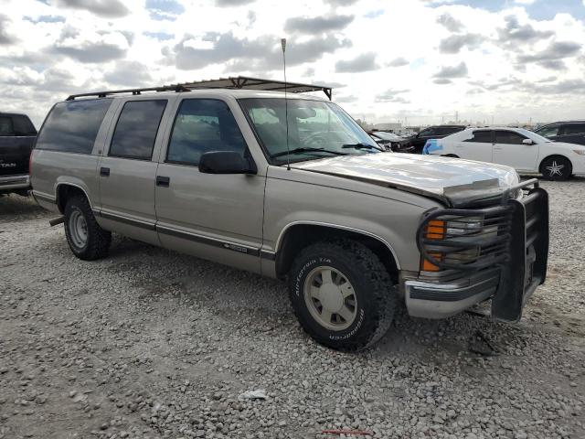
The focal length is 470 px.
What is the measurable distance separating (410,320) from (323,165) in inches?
59.7

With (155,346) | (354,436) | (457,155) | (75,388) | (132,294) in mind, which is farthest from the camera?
(457,155)

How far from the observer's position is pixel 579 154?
12.7 metres

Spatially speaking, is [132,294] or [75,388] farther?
[132,294]

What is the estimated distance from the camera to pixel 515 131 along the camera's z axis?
13.4 metres

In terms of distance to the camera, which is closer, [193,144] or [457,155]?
[193,144]

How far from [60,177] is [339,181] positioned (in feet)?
12.8

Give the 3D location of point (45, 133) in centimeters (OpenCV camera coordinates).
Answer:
(-318, -111, 602)

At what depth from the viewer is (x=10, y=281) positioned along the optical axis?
5098 mm

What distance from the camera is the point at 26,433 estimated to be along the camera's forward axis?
2.64m

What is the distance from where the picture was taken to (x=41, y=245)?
21.5ft

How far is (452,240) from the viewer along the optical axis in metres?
2.85

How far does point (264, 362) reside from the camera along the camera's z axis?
336cm

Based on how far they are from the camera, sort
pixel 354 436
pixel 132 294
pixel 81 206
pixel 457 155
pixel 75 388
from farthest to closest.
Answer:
1. pixel 457 155
2. pixel 81 206
3. pixel 132 294
4. pixel 75 388
5. pixel 354 436

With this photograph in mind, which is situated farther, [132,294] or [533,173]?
[533,173]

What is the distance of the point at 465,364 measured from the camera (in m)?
3.29

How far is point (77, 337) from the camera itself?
3.76 metres

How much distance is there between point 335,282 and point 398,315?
3.13 ft

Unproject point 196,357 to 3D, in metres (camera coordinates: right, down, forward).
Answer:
(-0.71, 1.01, 3.45)

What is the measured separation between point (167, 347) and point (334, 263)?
1457 millimetres

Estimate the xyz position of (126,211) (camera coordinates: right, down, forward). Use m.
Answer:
(-1.70, -0.08, 4.80)

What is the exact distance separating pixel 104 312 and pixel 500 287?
3.31 meters

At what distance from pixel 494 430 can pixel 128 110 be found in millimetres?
4325
